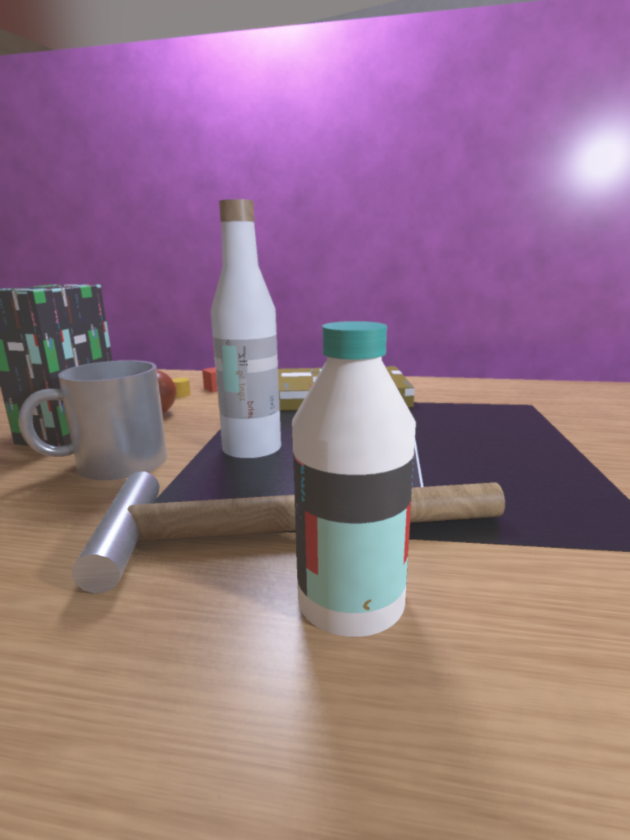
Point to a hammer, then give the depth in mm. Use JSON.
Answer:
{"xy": [235, 520], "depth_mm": 319}

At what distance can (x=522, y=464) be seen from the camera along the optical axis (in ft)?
1.429

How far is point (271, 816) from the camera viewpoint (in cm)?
16.5

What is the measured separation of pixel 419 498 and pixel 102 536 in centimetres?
20.7

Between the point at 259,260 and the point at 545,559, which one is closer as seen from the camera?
the point at 545,559

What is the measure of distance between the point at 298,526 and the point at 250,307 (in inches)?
9.31

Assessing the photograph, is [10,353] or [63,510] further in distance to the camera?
[10,353]

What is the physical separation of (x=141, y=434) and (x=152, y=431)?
0.47 inches

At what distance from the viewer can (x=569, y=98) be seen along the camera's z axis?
2.475ft

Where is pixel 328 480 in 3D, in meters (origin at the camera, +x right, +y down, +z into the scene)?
(0.006, 0.028, 0.217)

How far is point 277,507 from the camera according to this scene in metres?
0.323

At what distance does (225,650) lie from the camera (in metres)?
0.236

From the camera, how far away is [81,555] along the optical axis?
10.63 inches

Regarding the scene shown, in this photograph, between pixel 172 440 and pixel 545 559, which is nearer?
pixel 545 559

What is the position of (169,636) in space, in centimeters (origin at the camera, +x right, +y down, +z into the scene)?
(-7.6, 11.2, 24.5)

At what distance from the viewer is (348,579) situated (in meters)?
0.231

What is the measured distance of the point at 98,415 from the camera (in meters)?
0.400

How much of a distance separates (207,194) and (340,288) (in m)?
0.309
